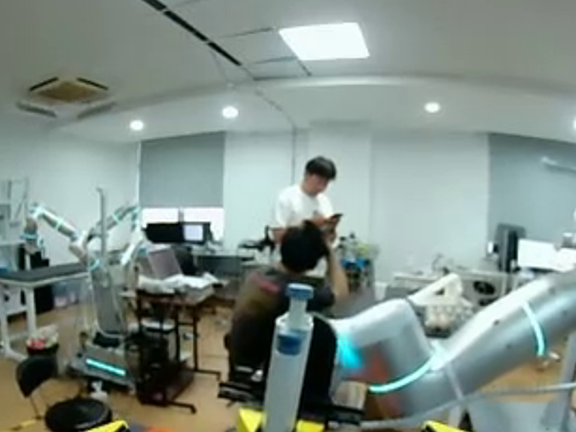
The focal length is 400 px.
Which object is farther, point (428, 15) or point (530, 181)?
point (530, 181)

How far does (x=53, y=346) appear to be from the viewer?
8.090ft

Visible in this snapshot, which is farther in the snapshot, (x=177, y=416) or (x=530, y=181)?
(x=530, y=181)

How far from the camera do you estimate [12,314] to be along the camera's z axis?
389.2 centimetres

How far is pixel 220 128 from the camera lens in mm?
5694

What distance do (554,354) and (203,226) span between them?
478.6cm

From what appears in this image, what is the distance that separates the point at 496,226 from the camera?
15.641ft

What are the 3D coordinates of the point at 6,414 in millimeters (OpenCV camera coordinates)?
(-1779, 1165, 1808)

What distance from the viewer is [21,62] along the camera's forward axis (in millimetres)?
2725

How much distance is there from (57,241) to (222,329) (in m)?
2.748

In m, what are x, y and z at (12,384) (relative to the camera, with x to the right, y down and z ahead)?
(-2.062, 1.164, 2.247)

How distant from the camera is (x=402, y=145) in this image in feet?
16.791

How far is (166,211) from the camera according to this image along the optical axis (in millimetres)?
6112

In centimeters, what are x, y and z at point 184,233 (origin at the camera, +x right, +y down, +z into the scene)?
(-151.1, 24.2, 573.3)

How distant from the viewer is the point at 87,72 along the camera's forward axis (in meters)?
3.261

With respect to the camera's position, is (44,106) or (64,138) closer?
(44,106)

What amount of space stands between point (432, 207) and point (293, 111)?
7.036 ft

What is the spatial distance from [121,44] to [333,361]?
320.4cm

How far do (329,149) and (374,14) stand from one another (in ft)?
9.433

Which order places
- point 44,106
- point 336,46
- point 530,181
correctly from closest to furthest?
point 336,46 → point 44,106 → point 530,181

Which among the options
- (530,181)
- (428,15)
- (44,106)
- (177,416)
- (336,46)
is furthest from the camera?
(530,181)

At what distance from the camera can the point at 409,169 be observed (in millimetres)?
5087

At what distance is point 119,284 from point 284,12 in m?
2.319
